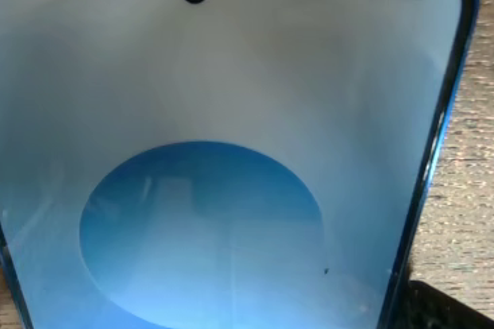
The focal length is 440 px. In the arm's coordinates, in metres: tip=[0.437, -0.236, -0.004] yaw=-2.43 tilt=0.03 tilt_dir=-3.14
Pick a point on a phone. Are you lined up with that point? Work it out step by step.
Phone: pixel (201, 91)
Where the gripper would land: (192, 300)
Gap right in the image ~ 0.001 m
Gap up in the image ~ 0.050 m
Image right, in the arm's axes = (cos(yaw), sin(yaw)) = (cos(-2.43), sin(-2.43)) = (-0.757, -0.653)
Image up, in the arm's axes = (-sin(yaw), cos(yaw)) = (0.653, -0.757)
Move = gap right * image right + gap up * image up = 0.001 * (-0.757, -0.653) + 0.050 * (0.653, -0.757) = (0.032, -0.039) m
New position = tip + move = (0.437, -0.236) + (0.032, -0.039) = (0.469, -0.275) m
Length of the move = sqrt(0.032**2 + (-0.039)**2) = 0.050 m
Lined up (within 0.02 m)? 0.050 >= 0.02, so no
